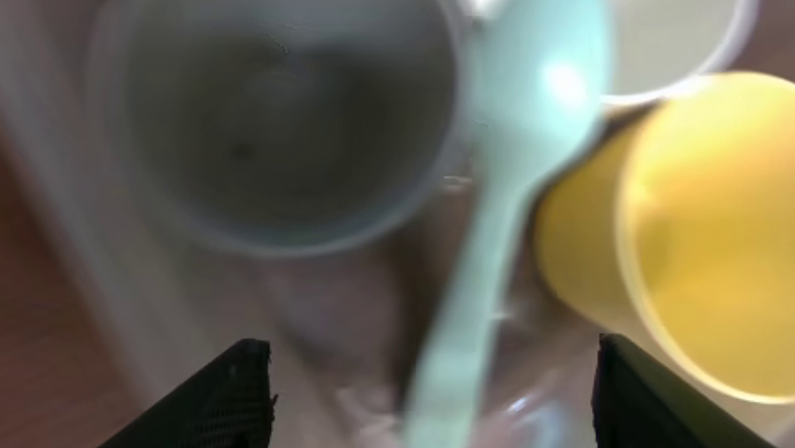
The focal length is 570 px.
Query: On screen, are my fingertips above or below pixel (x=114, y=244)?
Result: In the frame, the fingertips are below pixel (x=114, y=244).
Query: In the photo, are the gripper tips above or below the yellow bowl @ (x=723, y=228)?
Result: In the photo, the gripper tips are below the yellow bowl @ (x=723, y=228).
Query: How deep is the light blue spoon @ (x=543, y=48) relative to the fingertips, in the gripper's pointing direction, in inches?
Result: 2.1 inches or so.
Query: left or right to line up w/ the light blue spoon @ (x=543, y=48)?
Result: Hmm, right.
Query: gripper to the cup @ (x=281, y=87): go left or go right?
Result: Left, that's it.
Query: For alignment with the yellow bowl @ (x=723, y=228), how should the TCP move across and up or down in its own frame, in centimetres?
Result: Shift 9.8 centimetres right and 2.6 centimetres down.
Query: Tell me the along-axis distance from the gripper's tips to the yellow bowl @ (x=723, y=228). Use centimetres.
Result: 8.4 centimetres along the approach axis.
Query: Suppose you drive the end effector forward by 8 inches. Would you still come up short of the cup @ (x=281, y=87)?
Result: no
